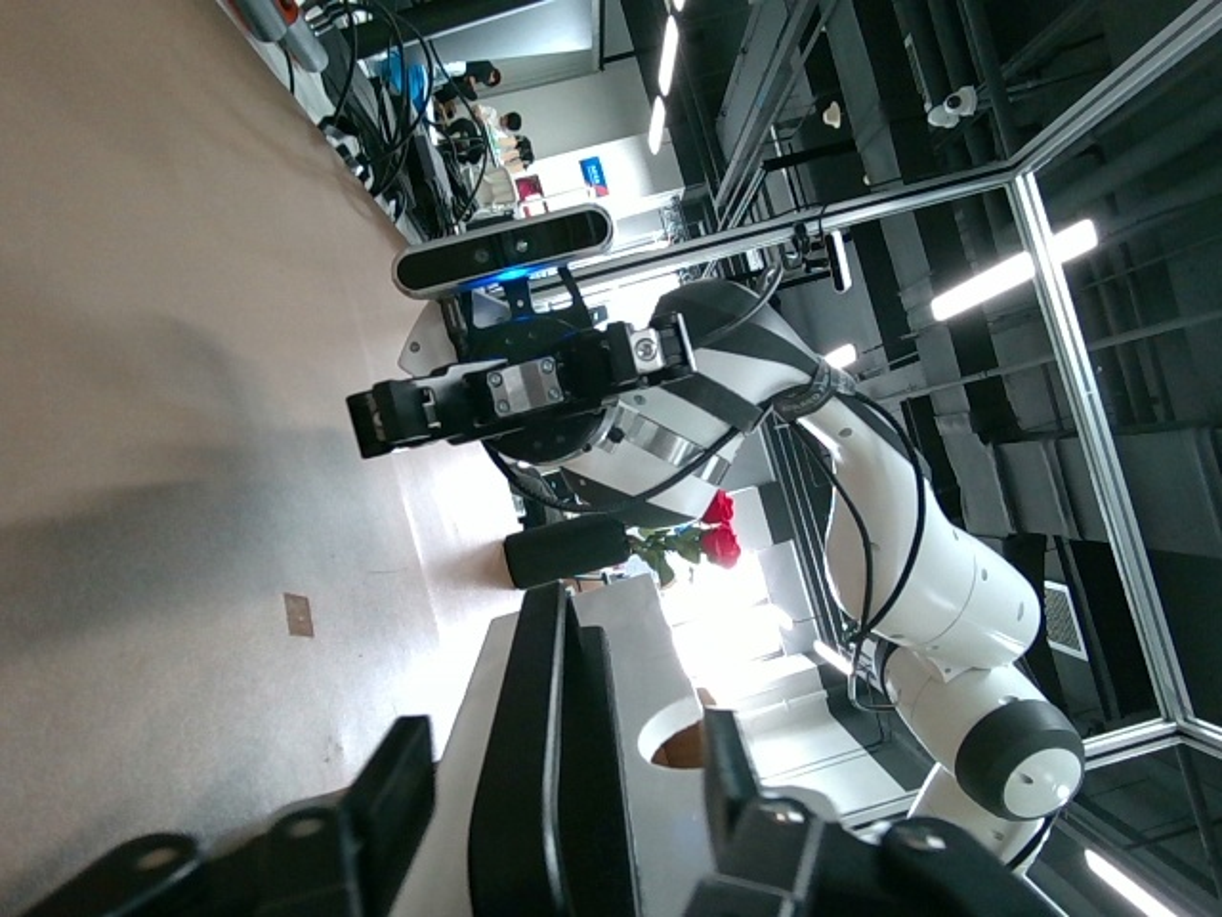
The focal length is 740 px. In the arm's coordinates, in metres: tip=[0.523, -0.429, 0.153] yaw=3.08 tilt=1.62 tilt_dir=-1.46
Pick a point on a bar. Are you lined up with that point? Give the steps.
Bar: at (545, 824)
Where the gripper would land, going straight down: (528, 758)
Gap right in the image ≈ 0.009 m
Gap up in the image ≈ -0.017 m
Image right, in the arm's axes = (cos(yaw), sin(yaw)) = (cos(3.08), sin(3.08)) = (-0.998, 0.062)
Image up, in the arm's axes = (-sin(yaw), cos(yaw)) = (-0.062, -0.998)
Move = gap right × image right + gap up × image up = 0.009 × (-0.998, 0.062) + (-0.017) × (-0.062, -0.998) = (-0.008, 0.018) m
New position = tip + move = (0.523, -0.429) + (-0.008, 0.018) = (0.515, -0.411) m
Distance to move = √((-0.008)² + 0.018²) = 0.01970 m
Lined up (within 0.02 m)? 0.01970 < 0.02, so yes
